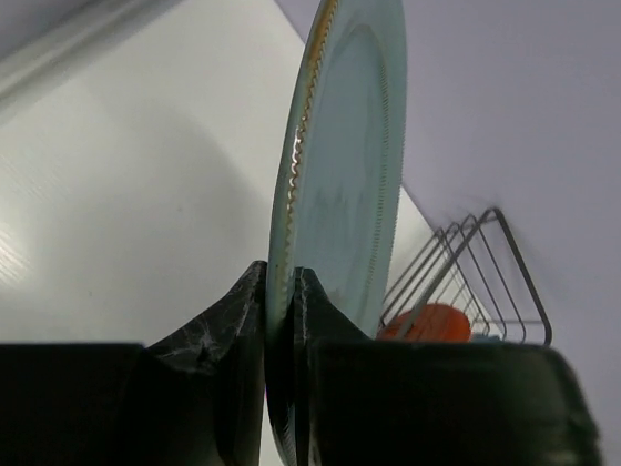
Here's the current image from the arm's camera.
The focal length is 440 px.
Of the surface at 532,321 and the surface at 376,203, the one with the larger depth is the surface at 532,321.
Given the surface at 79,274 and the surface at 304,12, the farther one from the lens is the surface at 304,12.
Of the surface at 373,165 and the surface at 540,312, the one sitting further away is the surface at 540,312.
